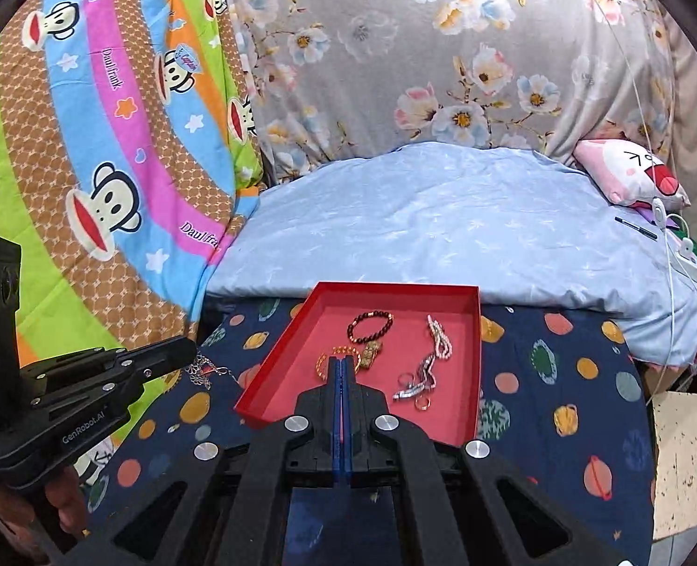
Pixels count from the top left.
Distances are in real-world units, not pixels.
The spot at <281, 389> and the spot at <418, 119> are 1.034 m apart.
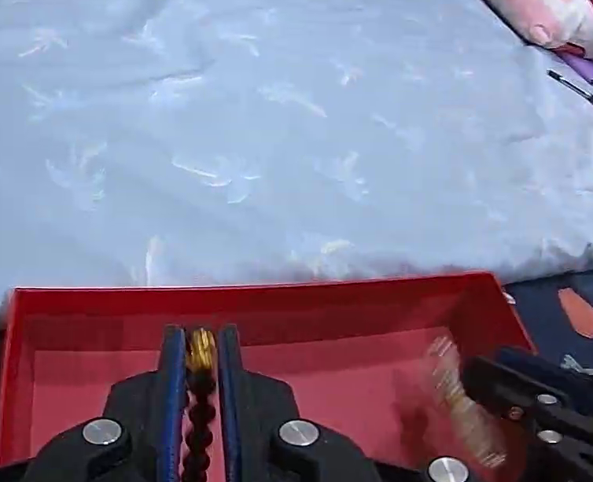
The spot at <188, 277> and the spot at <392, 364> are 0.121 m apart.
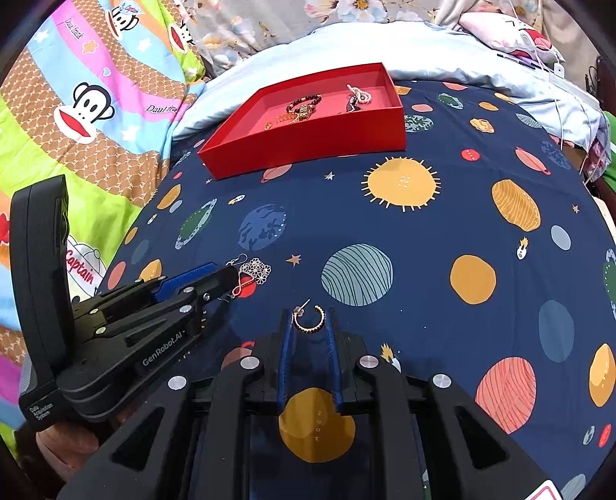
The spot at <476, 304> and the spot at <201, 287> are 0.178 m apart.
